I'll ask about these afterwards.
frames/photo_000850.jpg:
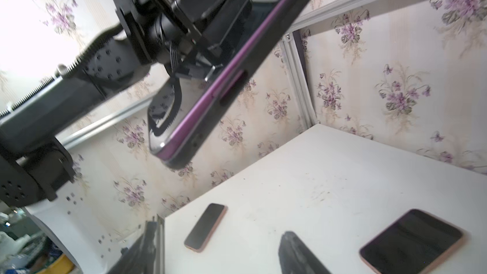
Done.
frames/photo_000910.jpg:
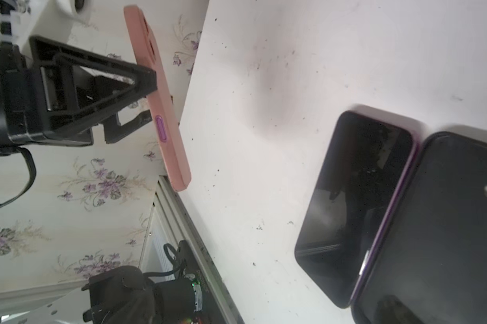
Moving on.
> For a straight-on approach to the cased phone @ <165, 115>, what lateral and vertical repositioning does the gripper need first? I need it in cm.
7.7 cm left and 1.7 cm up to line up with the cased phone @ <165, 115>.
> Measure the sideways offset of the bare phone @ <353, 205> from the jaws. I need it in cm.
I'd say 7.8 cm right.
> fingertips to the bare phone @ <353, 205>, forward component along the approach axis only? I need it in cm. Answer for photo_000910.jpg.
11.7 cm forward.
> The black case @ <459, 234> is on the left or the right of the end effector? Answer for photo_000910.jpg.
Right, no doubt.
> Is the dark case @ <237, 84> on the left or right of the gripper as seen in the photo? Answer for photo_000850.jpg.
right
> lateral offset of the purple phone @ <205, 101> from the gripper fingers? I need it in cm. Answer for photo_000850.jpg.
Maybe 0.3 cm left.
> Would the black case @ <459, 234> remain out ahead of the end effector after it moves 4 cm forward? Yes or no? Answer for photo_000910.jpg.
yes
